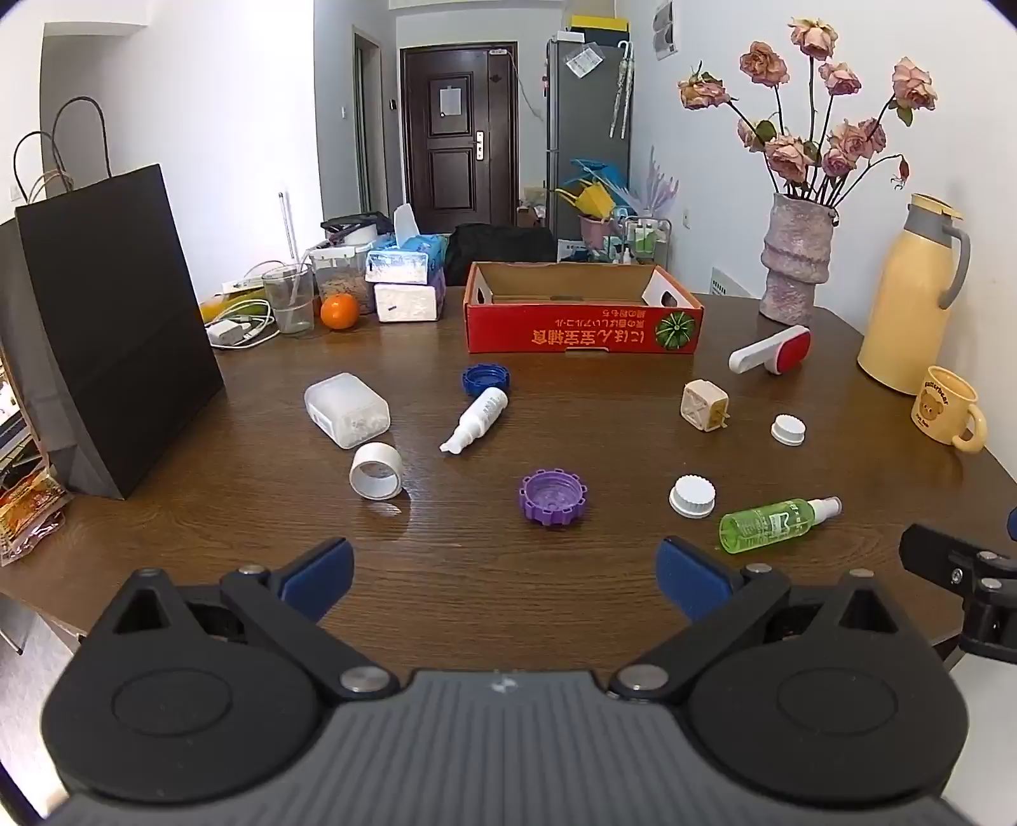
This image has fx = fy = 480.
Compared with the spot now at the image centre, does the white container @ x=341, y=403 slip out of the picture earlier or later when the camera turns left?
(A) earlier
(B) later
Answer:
(B) later
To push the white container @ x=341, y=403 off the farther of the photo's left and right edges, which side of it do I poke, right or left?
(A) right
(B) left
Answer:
(B) left
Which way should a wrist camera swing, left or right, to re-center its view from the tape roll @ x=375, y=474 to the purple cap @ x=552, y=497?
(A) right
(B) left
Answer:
(A) right
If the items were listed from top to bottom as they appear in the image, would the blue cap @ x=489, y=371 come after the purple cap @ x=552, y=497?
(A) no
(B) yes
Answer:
(A) no
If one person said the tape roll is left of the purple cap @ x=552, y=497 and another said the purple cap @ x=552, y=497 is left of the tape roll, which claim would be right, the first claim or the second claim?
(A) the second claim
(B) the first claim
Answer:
(B) the first claim
